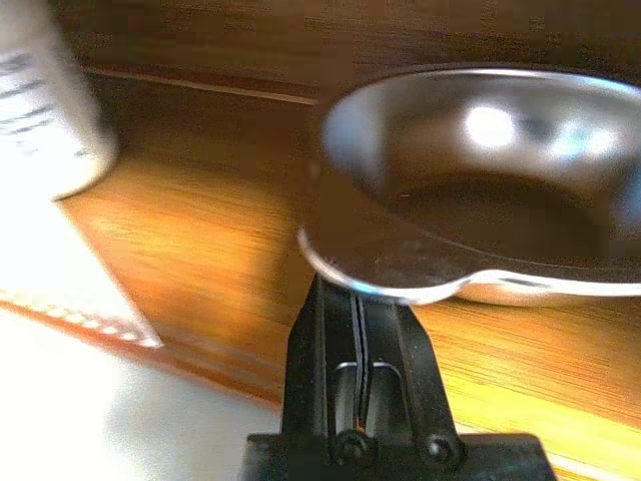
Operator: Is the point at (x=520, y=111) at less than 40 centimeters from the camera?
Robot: yes
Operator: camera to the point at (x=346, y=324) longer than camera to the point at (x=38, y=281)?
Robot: no
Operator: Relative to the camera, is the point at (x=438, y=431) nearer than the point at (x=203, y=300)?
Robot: yes
